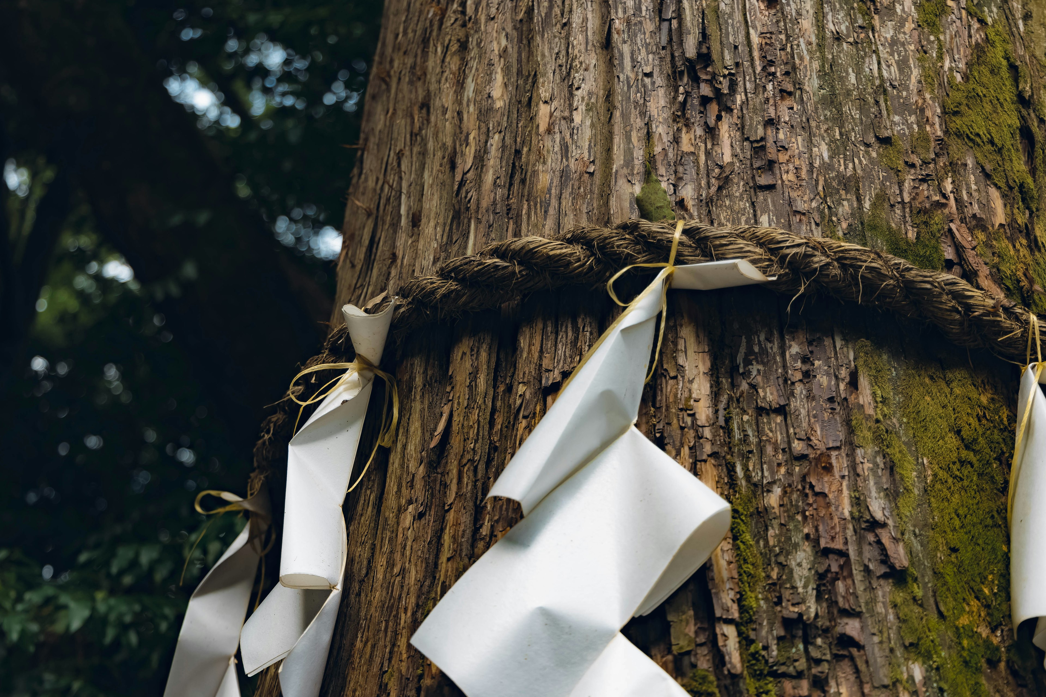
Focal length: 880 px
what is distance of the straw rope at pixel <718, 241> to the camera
~95.8 centimeters

